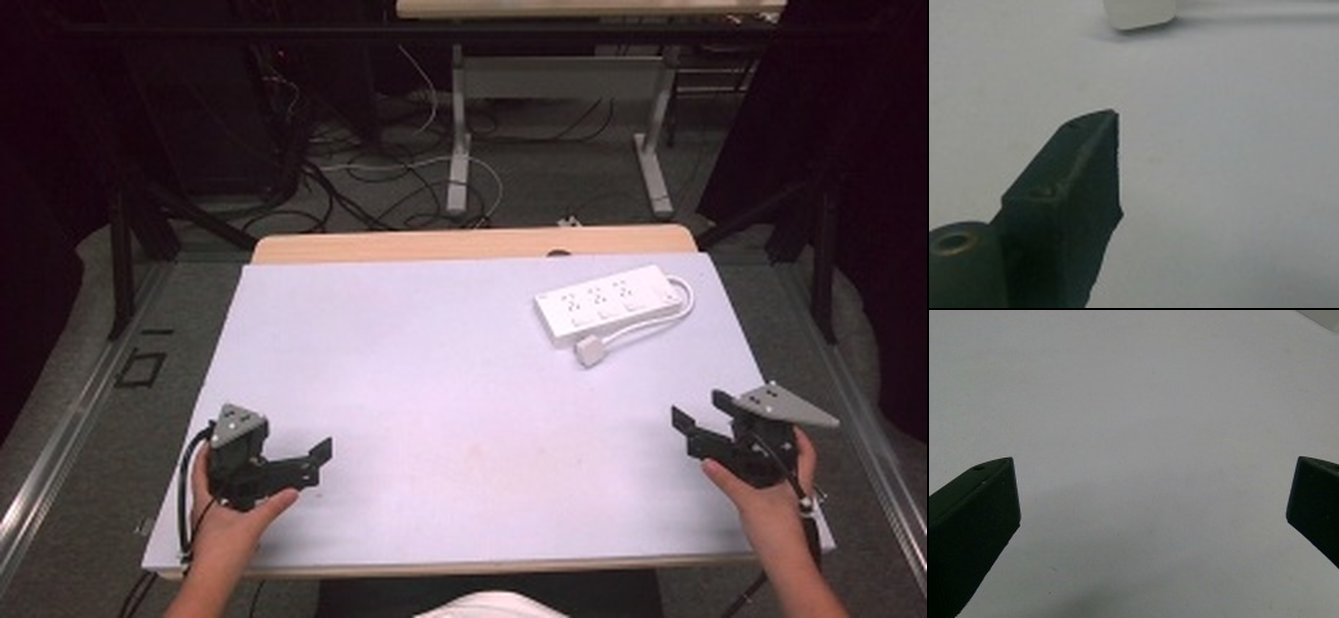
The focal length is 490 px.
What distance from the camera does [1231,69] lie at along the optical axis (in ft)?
0.76

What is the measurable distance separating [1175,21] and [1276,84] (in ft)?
0.23

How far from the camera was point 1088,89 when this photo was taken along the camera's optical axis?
234 mm

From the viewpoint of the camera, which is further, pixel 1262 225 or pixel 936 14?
pixel 936 14

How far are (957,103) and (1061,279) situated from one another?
0.18 metres

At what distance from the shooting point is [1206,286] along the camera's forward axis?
16.6 centimetres

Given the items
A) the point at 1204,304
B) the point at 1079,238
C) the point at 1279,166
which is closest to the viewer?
the point at 1079,238

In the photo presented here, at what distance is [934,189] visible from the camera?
20.7cm

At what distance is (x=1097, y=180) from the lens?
0.09 m

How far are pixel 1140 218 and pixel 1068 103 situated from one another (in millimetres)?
72

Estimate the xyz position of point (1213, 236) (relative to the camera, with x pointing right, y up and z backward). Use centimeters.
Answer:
(2.9, -3.0, -17.7)

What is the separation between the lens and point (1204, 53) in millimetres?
242

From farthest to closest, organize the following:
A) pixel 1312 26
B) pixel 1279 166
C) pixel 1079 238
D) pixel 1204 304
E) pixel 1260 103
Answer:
pixel 1312 26
pixel 1260 103
pixel 1279 166
pixel 1204 304
pixel 1079 238

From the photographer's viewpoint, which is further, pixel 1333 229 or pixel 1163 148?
pixel 1163 148

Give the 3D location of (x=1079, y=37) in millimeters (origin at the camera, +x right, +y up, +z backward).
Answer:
(-28, 61, -261)

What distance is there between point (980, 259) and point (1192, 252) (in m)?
0.12

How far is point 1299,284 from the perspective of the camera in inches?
6.37

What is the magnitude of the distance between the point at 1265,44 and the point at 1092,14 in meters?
0.10

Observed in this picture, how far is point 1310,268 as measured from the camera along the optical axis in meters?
0.17

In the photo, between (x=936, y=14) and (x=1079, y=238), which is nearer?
(x=1079, y=238)

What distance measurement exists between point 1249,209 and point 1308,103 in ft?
0.21

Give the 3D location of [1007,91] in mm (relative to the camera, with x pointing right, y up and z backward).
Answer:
(-58, 30, -240)

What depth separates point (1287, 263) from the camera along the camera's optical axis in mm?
167
